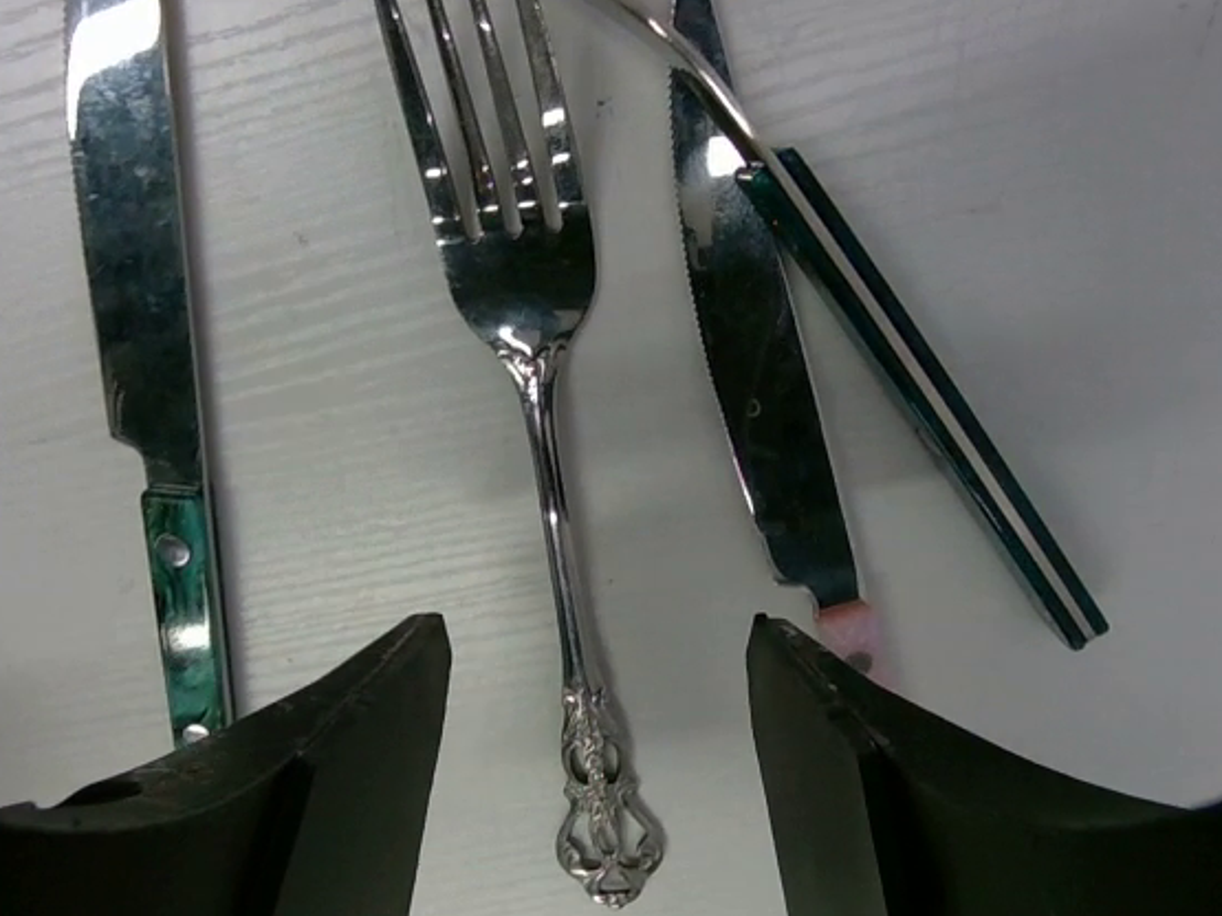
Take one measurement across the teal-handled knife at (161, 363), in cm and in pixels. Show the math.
True size: about 1.8 cm
Edges: (103, 369), (195, 360)
Apparent size = sqrt((195 - 103)^2 + (369 - 360)^2) = 92 px
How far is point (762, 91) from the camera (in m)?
0.138
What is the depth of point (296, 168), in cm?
14.4
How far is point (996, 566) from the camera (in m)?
0.174
